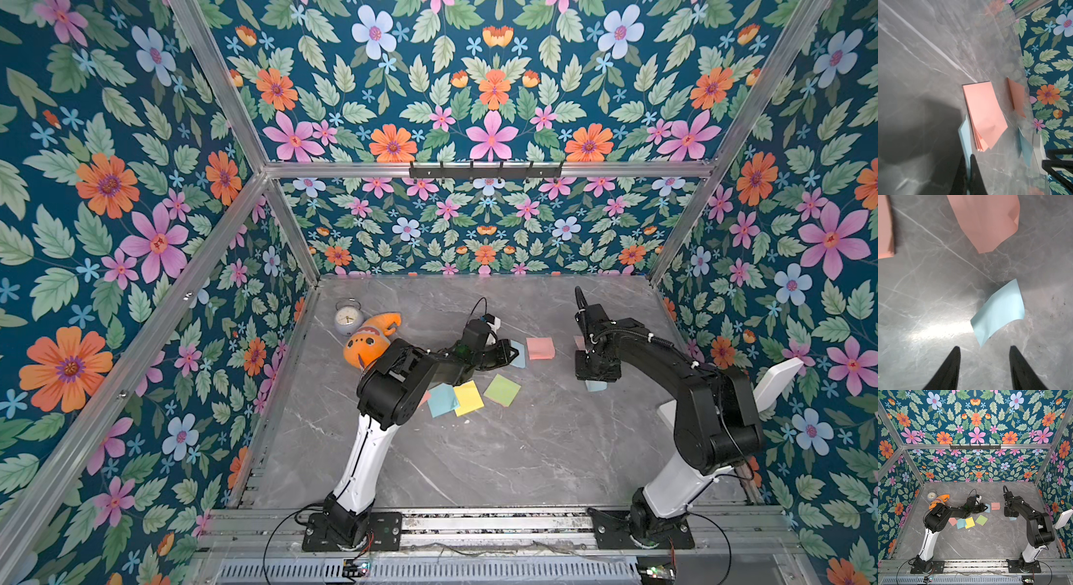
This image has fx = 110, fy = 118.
To point right at the loose salmon page near (986, 220), I need to shift 0 centimeters right and 10 centimeters up.
In the photo, the loose light blue page near (1000, 311) is found to the right of the gripper.
Projected onto the approach axis, the distance from the fingertips to the loose light blue page near (1000, 311) comes to 5 centimeters.
The along-axis distance from the fingertips to the loose salmon page near (986, 220) works out to 7 centimeters.
